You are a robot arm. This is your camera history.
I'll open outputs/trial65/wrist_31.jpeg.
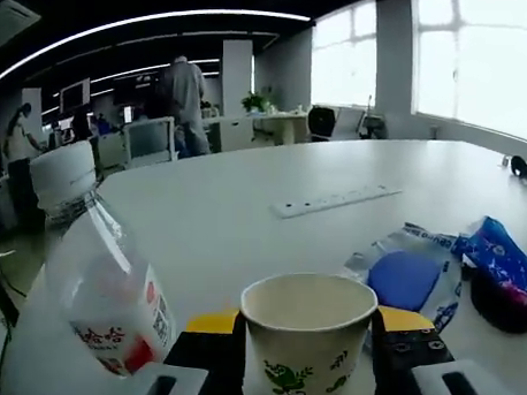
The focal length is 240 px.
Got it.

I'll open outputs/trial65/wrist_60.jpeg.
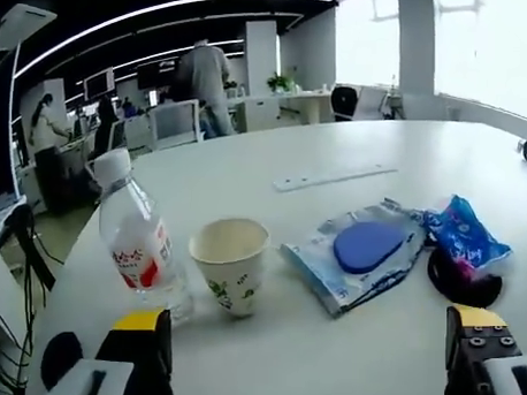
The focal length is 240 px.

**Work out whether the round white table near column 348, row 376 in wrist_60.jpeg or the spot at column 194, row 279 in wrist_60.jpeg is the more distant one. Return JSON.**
{"answer": "spot at column 194, row 279 in wrist_60.jpeg"}

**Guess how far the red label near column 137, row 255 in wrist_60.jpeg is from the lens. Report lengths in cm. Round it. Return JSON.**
{"answer_cm": 17}

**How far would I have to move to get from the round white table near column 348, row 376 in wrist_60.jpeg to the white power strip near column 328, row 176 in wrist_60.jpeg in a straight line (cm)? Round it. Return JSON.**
{"answer_cm": 41}

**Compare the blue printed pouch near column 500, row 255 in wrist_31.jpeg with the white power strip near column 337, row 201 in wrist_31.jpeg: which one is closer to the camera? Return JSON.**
{"answer": "blue printed pouch"}

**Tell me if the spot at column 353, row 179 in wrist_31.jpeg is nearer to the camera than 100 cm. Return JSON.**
{"answer": true}

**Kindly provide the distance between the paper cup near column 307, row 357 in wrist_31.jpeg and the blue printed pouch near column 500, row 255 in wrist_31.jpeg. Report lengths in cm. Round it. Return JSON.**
{"answer_cm": 28}

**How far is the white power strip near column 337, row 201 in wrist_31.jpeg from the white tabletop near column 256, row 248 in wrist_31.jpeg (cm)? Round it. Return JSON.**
{"answer_cm": 20}

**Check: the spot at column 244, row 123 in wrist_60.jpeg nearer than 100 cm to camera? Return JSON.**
{"answer": false}

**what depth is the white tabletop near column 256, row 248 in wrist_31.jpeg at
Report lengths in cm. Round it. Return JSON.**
{"answer_cm": 32}

